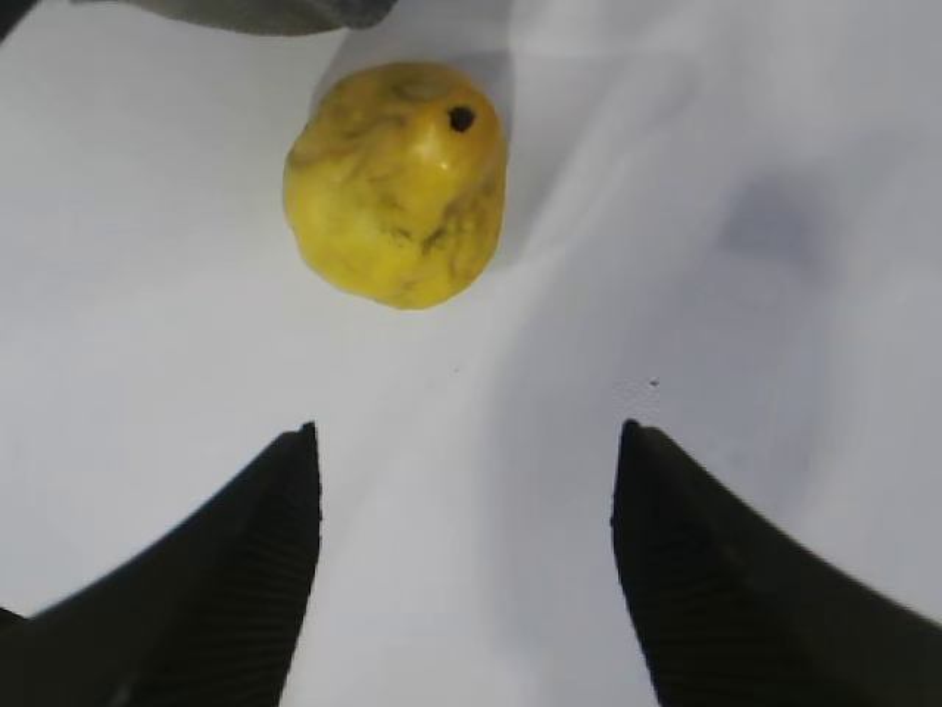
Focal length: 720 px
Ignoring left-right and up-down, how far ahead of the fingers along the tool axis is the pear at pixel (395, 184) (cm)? 8.0 cm.
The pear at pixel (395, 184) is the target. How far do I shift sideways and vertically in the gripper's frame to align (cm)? Left 1.6 cm / up 3.1 cm.
